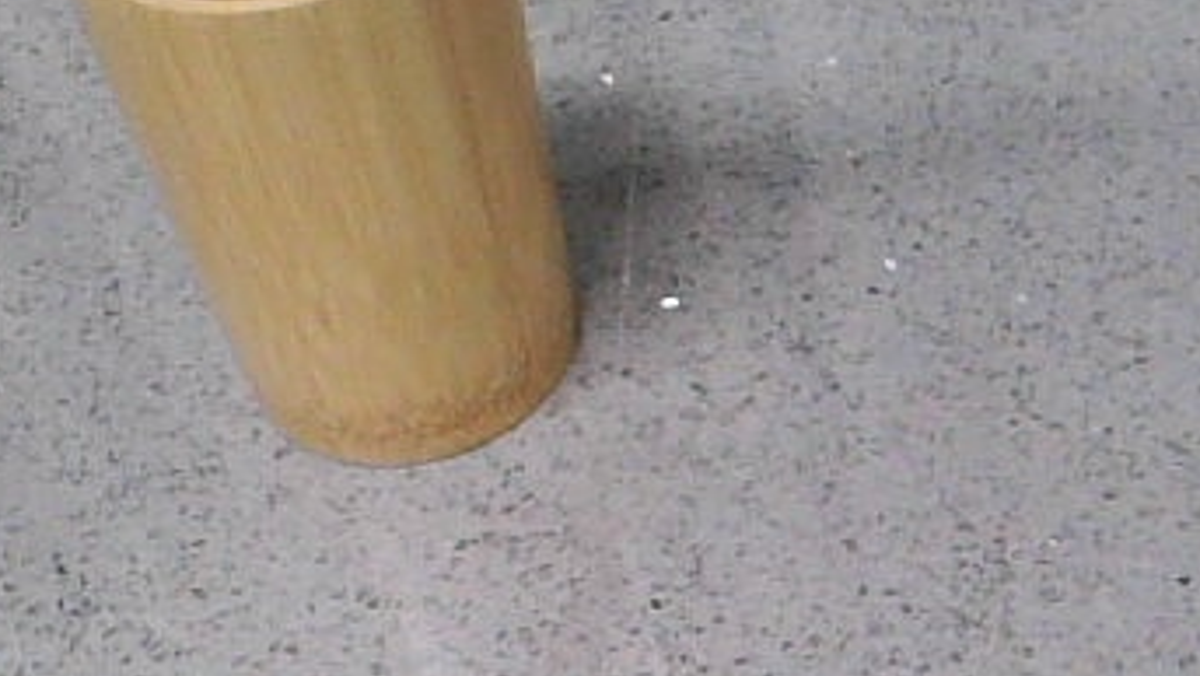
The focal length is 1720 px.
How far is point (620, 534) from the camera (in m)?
0.37
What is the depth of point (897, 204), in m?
0.42
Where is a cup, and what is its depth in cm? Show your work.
Location: (323, 96)
Endpoints: (158, 176), (520, 9)
Size in pixels = √((520 - 158)² + (176 - 9)²) = 399 px
Physical size ≈ 7.3 cm
Depth = focal length × physical size / size in pixels = 1720 × 7.3 / 399 = 31.5 cm
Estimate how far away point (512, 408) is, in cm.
38.1
